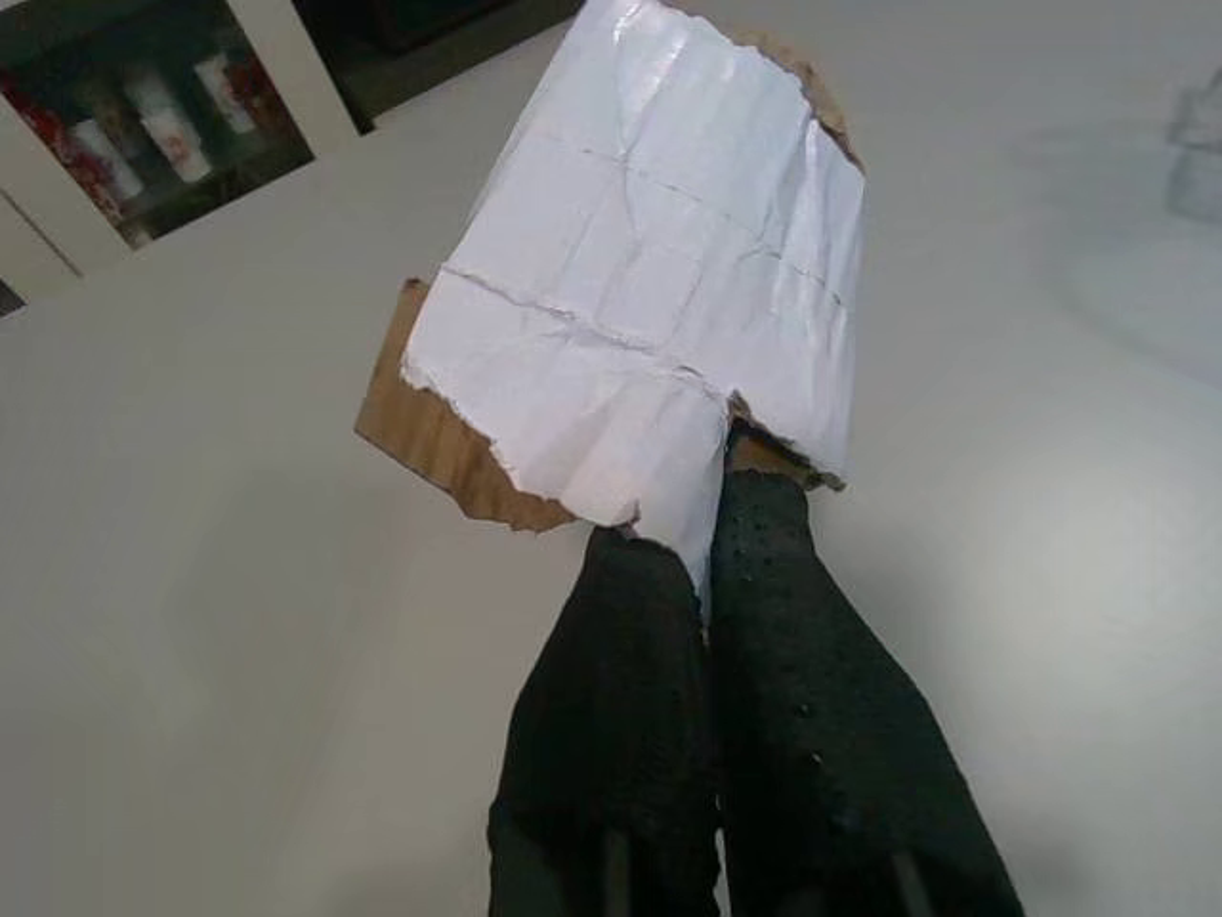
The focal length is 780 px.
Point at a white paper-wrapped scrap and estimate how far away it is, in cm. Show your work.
Location: (655, 258)
Endpoints: (485, 188), (850, 380)
Apparent size = √((850 − 485)² + (380 − 188)²) = 412 px
True size ≈ 5.7 cm
Depth = focal length × true size ÷ apparent size = 780 × 5.7 ÷ 412 = 10.8 cm
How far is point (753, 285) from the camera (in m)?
0.104
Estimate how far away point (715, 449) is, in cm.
9.0
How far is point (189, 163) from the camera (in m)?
0.906
